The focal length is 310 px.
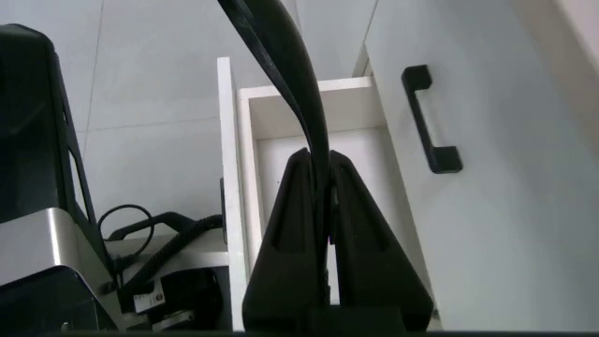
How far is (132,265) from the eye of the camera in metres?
0.62

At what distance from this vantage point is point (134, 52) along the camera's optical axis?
1156 mm

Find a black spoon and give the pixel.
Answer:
[280, 56]

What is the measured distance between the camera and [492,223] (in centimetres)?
21.7

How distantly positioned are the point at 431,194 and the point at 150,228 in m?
0.64

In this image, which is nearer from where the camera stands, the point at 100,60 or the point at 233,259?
the point at 233,259

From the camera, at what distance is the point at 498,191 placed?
20.8 centimetres

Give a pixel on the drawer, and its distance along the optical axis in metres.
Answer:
(245, 187), 0.394 metres

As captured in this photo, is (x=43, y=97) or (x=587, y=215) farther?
(x=43, y=97)

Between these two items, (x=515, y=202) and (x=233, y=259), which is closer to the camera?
(x=515, y=202)

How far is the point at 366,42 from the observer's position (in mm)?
425

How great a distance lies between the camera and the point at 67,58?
117.8 cm

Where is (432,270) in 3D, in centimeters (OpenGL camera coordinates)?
(14.3, -10.5, -31.7)

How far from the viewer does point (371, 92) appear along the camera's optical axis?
0.47m

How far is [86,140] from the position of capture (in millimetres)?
1048

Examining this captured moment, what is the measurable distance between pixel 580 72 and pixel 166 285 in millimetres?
736

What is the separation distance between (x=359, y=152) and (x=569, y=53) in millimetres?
428

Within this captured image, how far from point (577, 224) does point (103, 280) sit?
347mm

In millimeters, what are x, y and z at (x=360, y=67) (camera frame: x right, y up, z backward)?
(102, 164, -482)
